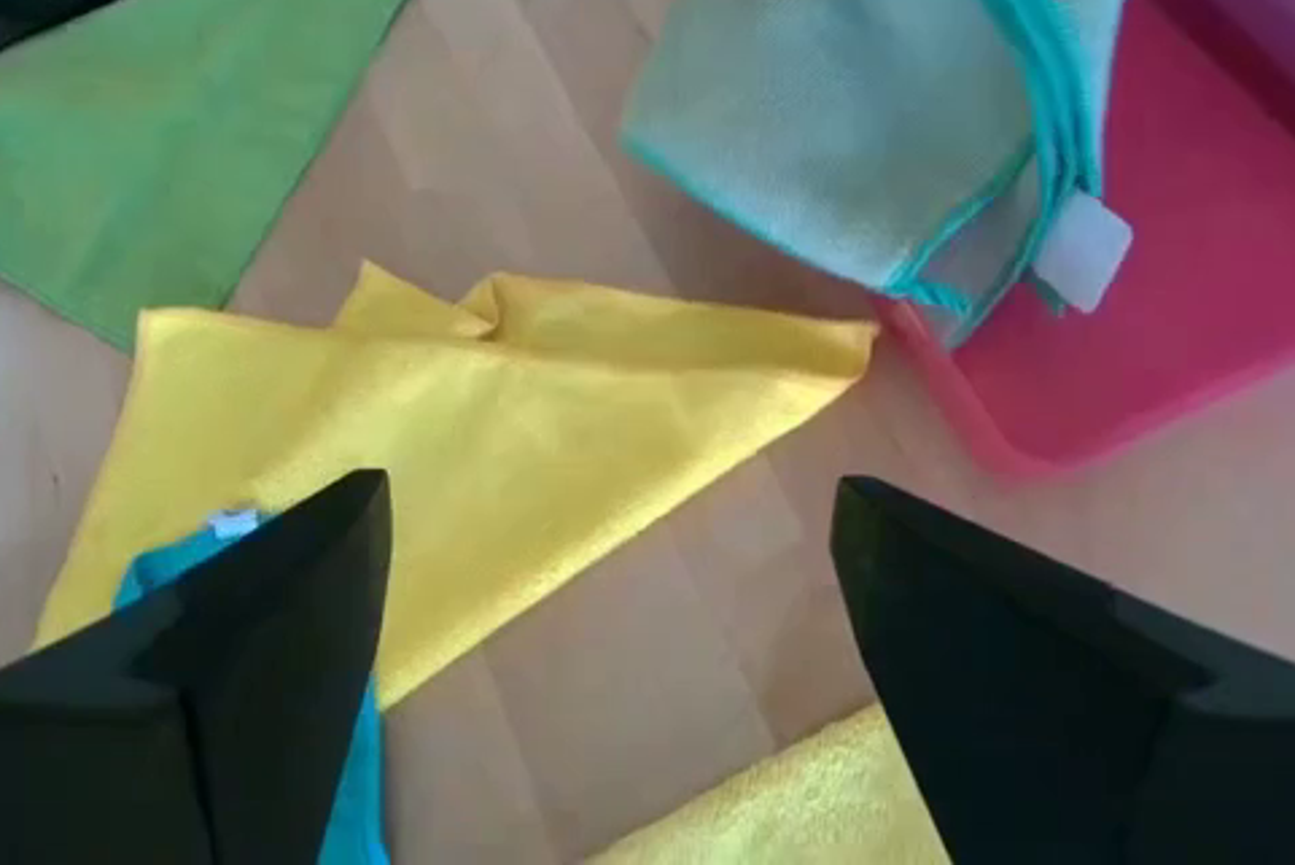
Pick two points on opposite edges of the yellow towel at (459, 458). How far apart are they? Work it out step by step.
Physical size ≈ 17.7 cm
Opposite edges: (431, 675), (483, 283)
Size in pixels = √((483 − 431)² + (675 − 283)²) = 395 px
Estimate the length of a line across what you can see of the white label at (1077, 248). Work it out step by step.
Physical size ≈ 2.2 cm
Opposite edges: (1051, 234), (1115, 269)
Size in pixels = √((1115 − 1051)² + (269 − 234)²) = 73 px
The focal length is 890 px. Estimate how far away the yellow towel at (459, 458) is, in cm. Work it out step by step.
Distance from the camera = focal length × physical size ÷ size in pixels = 890 × 17.7 ÷ 395 = 39.9 cm
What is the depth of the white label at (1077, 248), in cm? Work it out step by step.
Distance from the camera = focal length × physical size ÷ size in pixels = 890 × 2.2 ÷ 73 = 26.8 cm
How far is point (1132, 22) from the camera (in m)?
0.375
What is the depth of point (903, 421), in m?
0.351
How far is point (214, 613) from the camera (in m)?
0.070
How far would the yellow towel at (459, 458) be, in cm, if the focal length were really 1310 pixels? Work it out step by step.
Distance from the camera = focal length × physical size ÷ size in pixels = 1310 × 17.7 ÷ 395 = 58.7 cm
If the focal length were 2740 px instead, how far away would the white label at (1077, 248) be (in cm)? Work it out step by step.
Distance from the camera = focal length × physical size ÷ size in pixels = 2740 × 2.2 ÷ 73 = 82.6 cm
